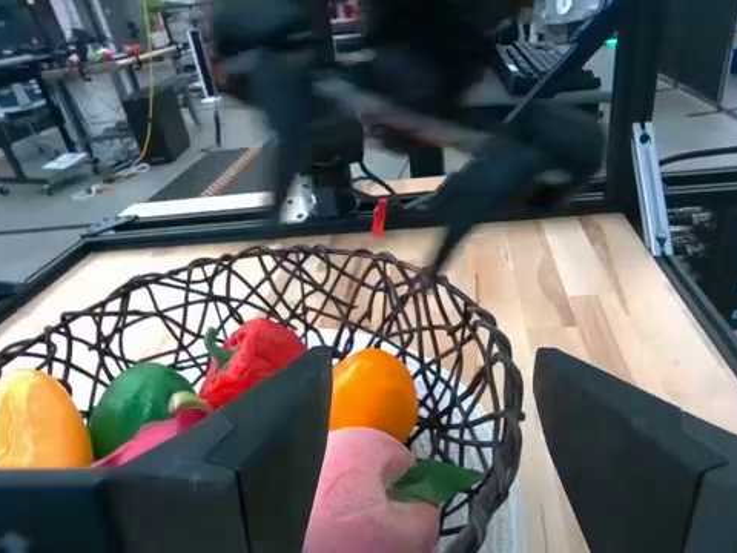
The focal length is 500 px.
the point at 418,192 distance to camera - 0.675 m
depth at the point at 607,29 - 0.477 m
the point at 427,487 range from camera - 0.247 m
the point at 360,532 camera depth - 0.218 m
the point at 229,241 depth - 0.731 m
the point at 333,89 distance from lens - 0.239 m
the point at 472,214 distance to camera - 0.248 m
